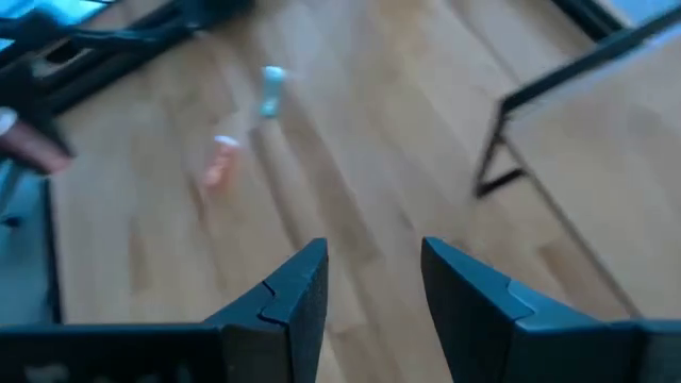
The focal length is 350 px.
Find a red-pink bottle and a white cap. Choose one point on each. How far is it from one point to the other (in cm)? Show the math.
Red-pink bottle: at (25, 143), depth ≈ 28.1 cm
White cap: at (11, 122), depth ≈ 27.6 cm
Difference in the image plane ≈ 1.7 cm
Depth difference = 28.1 − 27.6 = 0.5 cm
Straight-line distance = √(difference in the image plane² + depth difference²) = √(1.7² + 0.5²) = 1.8 cm
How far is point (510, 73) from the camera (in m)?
0.401
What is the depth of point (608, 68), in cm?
22.5
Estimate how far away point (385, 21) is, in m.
0.467
